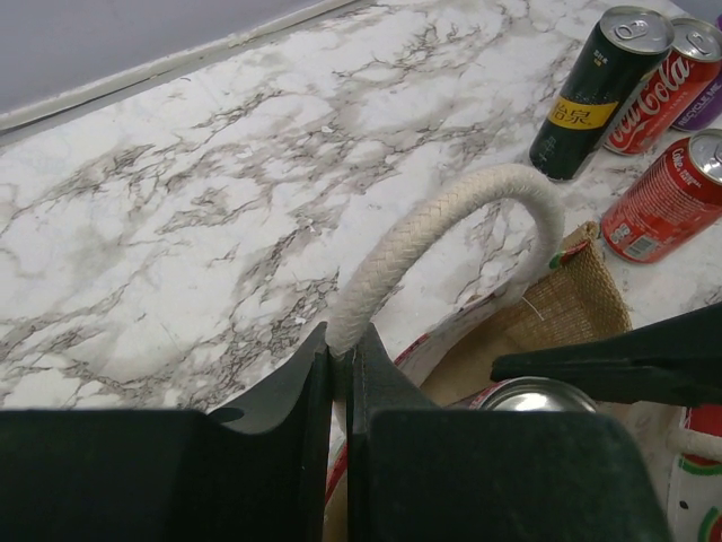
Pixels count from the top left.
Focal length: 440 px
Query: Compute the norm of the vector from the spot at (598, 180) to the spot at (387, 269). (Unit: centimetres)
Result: Approximately 42.6 centimetres
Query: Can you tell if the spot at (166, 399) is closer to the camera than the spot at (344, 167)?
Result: Yes
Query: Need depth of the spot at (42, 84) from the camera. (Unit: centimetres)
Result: Approximately 43.5 centimetres
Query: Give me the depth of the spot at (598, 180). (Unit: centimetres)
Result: Approximately 44.5 centimetres
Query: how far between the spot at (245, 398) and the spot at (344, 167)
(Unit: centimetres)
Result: Approximately 36.9 centimetres
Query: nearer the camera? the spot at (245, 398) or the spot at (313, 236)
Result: The spot at (245, 398)
